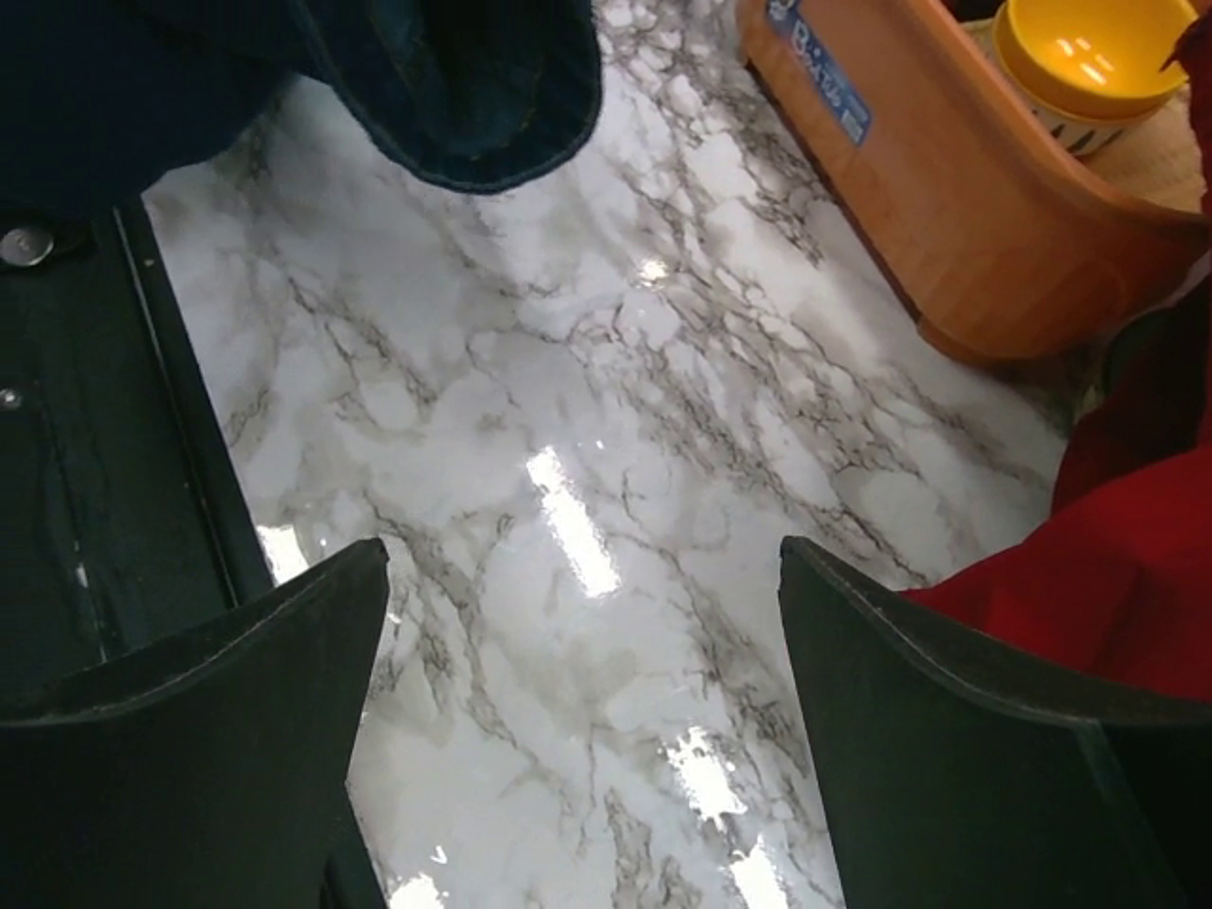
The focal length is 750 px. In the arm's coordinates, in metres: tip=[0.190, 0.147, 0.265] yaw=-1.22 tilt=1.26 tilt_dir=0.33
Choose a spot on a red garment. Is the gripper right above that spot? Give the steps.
Red garment: at (1105, 595)
Going straight down, the gripper lands at: (563, 685)
Error right in the picture ≈ 0.122 m
Error up in the picture ≈ -0.003 m
Picture right, in the arm's axes = (cos(yaw), sin(yaw)) = (cos(-1.22), sin(-1.22)) = (0.344, -0.939)
Picture up, in the arm's axes = (-sin(yaw), cos(yaw)) = (0.939, 0.344)
Move = error right · picture right + error up · picture up = 0.122 · (0.344, -0.939) + (-0.003) · (0.939, 0.344) = (0.039, -0.116) m
New position = tip + move = (0.190, 0.147) + (0.039, -0.116) = (0.229, 0.031) m
Distance to move = √(0.039² + (-0.116)²) = 0.122 m
Lined up (within 0.02 m)? 0.122 ≥ 0.02, so no
